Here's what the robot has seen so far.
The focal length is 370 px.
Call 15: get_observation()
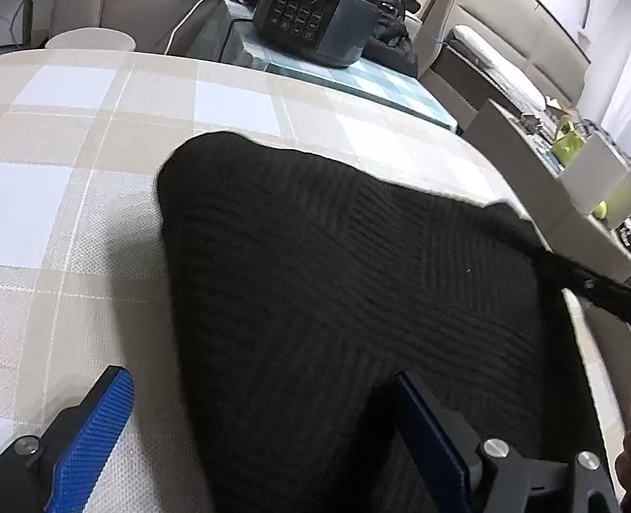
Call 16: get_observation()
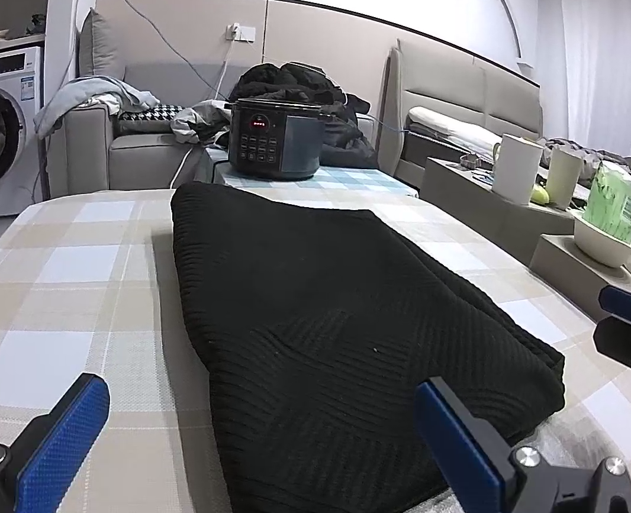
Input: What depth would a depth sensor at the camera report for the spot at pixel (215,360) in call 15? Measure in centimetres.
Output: Approx. 13.0 cm
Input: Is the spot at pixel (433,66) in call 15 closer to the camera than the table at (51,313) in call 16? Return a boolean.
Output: False
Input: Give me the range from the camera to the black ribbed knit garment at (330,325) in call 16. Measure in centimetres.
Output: Approx. 27.9 cm
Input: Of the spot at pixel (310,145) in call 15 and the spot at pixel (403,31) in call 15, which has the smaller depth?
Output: The spot at pixel (310,145) in call 15
